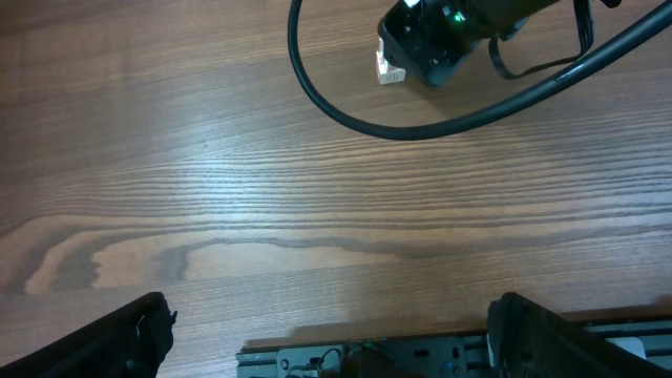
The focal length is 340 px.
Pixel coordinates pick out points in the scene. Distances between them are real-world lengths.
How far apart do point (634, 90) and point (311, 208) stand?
1.307ft

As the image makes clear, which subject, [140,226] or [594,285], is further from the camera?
[140,226]

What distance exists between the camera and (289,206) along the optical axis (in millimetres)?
415

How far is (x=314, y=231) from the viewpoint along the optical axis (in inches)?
16.09

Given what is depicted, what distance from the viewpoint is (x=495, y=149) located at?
15.63 inches

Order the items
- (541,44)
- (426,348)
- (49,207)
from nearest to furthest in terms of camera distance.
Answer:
(426,348), (541,44), (49,207)

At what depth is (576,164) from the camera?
1.263 feet

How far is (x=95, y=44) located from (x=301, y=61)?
0.989 feet

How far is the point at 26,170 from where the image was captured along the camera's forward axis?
0.462 meters

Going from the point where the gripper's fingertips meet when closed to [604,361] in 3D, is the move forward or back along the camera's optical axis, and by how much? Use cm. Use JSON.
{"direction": "back", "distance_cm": 3.6}

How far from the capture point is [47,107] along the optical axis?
1.545 feet

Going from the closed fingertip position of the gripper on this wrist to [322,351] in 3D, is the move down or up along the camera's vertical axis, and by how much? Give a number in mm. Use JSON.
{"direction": "down", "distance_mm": 140}

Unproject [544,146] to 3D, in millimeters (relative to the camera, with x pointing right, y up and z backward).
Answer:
(241, 50, -391)

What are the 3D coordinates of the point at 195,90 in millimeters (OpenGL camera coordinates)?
(-186, 131, -448)

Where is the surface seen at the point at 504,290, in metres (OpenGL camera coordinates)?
(0.187, -0.112, -0.377)

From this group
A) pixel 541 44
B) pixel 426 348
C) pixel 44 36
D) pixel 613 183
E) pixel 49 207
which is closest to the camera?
pixel 426 348

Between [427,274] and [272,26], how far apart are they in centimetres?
37.0

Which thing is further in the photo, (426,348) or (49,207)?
(49,207)

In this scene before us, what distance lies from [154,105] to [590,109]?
54.1 centimetres

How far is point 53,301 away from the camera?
0.434m

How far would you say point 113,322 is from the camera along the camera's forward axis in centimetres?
7.4

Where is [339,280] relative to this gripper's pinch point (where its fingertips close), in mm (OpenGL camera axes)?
(5, -72, -303)

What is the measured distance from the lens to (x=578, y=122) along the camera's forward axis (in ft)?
1.281

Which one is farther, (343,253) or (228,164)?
(228,164)

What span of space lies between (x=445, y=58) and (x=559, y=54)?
0.759 feet

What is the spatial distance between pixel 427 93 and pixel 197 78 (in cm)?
29.9

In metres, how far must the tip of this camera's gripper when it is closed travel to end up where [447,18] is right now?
0.217
